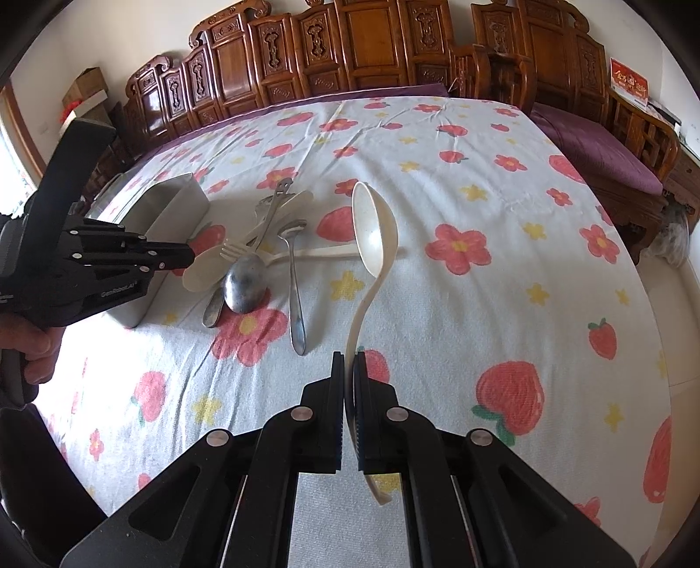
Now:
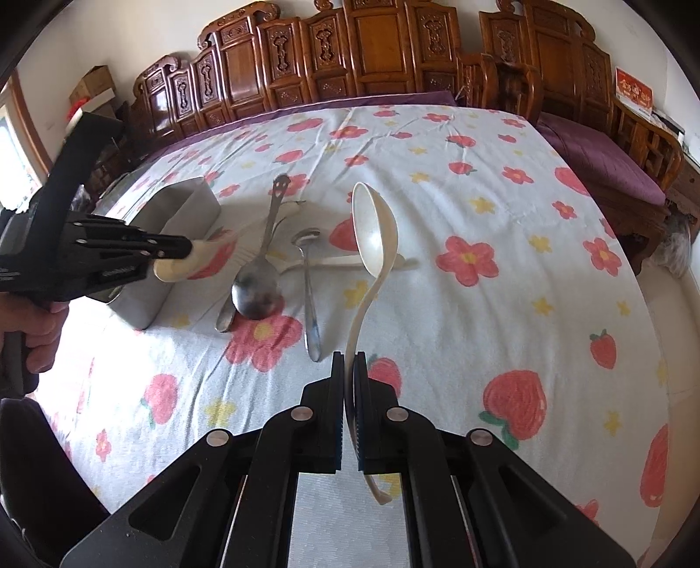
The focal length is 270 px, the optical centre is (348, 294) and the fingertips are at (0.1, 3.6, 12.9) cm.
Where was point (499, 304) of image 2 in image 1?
[492, 293]
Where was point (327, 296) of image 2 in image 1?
[312, 287]
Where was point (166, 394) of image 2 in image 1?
[155, 392]
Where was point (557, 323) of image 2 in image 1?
[553, 312]
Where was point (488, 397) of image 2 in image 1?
[482, 390]
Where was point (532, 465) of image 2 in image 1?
[530, 463]
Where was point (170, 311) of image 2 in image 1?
[159, 308]
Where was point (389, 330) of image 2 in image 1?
[376, 322]
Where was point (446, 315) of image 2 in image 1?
[436, 305]
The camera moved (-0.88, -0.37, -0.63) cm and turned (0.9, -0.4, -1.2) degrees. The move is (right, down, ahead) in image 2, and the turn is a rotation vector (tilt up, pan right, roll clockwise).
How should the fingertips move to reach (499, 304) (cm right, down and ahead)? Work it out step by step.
Match in image 1: (492, 293)
Lens distortion: too large to triangulate
Estimated depth: about 18.4 cm
Right of the camera: about 11.6 cm
Down from the camera: about 0.8 cm
From the fingertips = (right, down, depth) - fingertips = (11.6, 0.8, 18.4) - (0.1, 3.6, 12.9) = (11.5, -2.8, 5.5) cm
Between the fingers? no
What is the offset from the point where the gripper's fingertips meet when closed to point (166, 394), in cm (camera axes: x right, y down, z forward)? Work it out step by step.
Match in image 1: (155, 392)
Lens distortion: too large to triangulate
Estimated depth: about 18.3 cm
Right of the camera: about -15.7 cm
Down from the camera: about 8.6 cm
From the fingertips = (right, down, depth) - fingertips = (-15.7, 8.6, 18.3) - (0.1, 3.6, 12.9) = (-15.8, 5.0, 5.4) cm
Between the fingers? no
